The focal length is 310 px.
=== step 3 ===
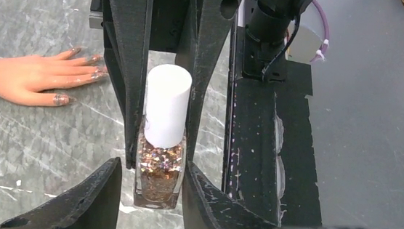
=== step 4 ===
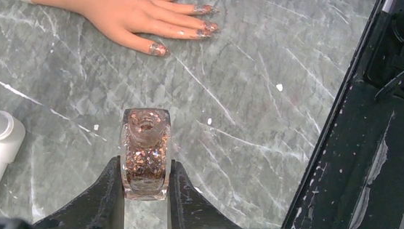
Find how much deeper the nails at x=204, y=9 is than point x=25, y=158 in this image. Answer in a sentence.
Measured from the camera, the nails at x=204, y=9 sits behind point x=25, y=158 by 78 millimeters.
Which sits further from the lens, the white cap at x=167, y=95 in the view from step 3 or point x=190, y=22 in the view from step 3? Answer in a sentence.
Of point x=190, y=22 in the view from step 3 and the white cap at x=167, y=95 in the view from step 3, the one farther from the camera is point x=190, y=22 in the view from step 3.
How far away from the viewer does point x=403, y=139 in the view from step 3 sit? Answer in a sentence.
The z-distance from the camera to point x=403, y=139 in the view from step 3 is 494 millimeters.
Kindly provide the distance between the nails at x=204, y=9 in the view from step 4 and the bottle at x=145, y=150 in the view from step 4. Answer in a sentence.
The nails at x=204, y=9 in the view from step 4 and the bottle at x=145, y=150 in the view from step 4 are 353 millimeters apart.
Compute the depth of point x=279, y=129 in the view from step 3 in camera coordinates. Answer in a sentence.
The camera sees point x=279, y=129 in the view from step 3 at a depth of 466 millimeters.
